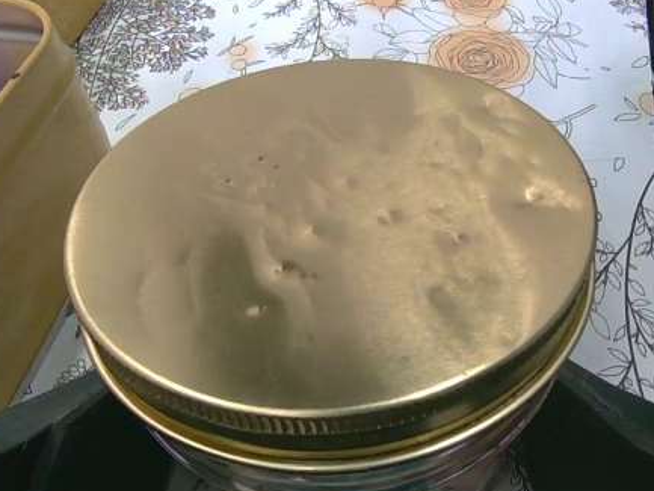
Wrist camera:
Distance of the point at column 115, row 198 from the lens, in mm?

97 millimeters

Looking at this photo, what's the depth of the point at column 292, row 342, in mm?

75 millimeters

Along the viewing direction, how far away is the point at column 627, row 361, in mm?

150 millimeters

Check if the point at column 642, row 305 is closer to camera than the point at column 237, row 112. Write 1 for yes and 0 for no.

0

